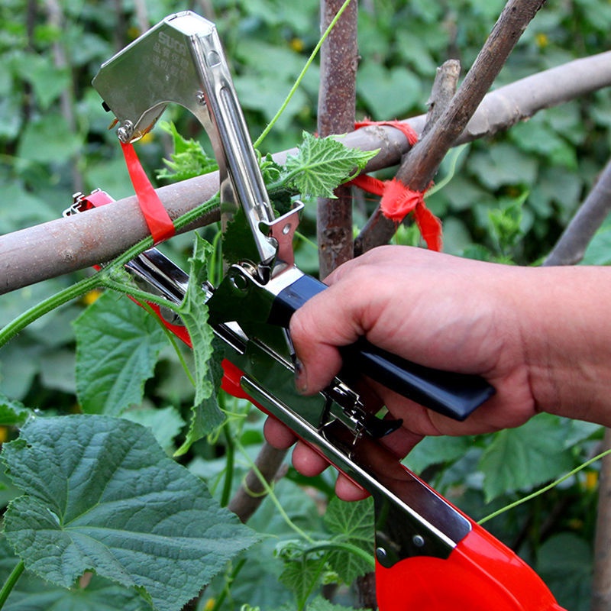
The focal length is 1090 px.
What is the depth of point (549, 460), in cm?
70.8
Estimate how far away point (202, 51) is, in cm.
42.8
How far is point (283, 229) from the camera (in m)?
0.459
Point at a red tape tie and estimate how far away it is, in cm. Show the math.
Position in the image: (402, 194)
Endpoints: (366, 119), (430, 249)
Apparent size = sqrt((430 - 366)^2 + (249 - 119)^2) = 145 px
True size: about 7.3 cm
Distance from the camera = focal length * true size / apparent size = 1090 * 7.3 / 145 = 54.9 cm
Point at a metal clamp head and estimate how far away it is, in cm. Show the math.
Position in the image: (214, 105)
Endpoints: (143, 34), (274, 257)
Apparent size = sqrt((274 - 143)^2 + (257 - 34)^2) = 259 px
True size: about 10.6 cm
Distance from the camera = focal length * true size / apparent size = 1090 * 10.6 / 259 = 44.6 cm
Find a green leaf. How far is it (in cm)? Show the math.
Position in the image: (201, 350)
Endpoints: (196, 234), (204, 435)
Apparent size = sqrt((204 - 196)^2 + (435 - 234)^2) = 201 px
True size: about 8.3 cm
Distance from the camera = focal length * true size / apparent size = 1090 * 8.3 / 201 = 45.0 cm
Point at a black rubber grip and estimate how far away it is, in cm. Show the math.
Position in the image: (392, 366)
Endpoints: (276, 297), (475, 408)
Apparent size = sqrt((475 - 276)^2 + (408 - 297)^2) = 228 px
True size: about 9.4 cm
Distance from the camera = focal length * true size / apparent size = 1090 * 9.4 / 228 = 44.9 cm
